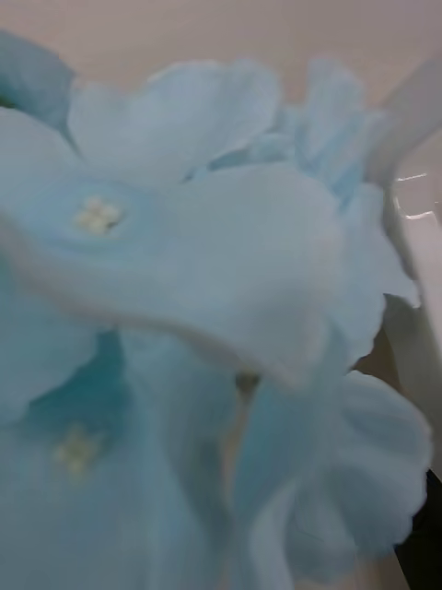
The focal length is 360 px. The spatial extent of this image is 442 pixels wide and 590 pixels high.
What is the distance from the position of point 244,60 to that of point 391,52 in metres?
0.065

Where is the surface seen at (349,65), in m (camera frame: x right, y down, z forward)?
(0.057, -0.099, 0.154)

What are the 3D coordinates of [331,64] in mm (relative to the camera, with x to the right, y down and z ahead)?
(49, -99, 153)

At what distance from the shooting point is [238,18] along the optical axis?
15.7 cm

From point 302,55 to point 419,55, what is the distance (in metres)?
0.051

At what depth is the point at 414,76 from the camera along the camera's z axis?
0.154 metres

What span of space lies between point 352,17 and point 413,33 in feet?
0.091

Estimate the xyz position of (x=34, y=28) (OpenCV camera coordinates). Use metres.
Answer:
(-0.078, -0.115, 0.154)

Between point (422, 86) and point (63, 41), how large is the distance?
0.508ft

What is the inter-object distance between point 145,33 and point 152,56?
0.012 metres

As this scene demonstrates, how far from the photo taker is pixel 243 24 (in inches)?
6.16

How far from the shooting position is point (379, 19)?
0.519 feet

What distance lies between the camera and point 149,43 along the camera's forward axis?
6.07 inches

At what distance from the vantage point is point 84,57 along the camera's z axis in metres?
0.153

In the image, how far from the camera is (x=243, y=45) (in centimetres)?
15.5

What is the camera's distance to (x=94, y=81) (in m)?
0.151

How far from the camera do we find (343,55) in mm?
155

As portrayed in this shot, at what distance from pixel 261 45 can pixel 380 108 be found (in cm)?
5.8
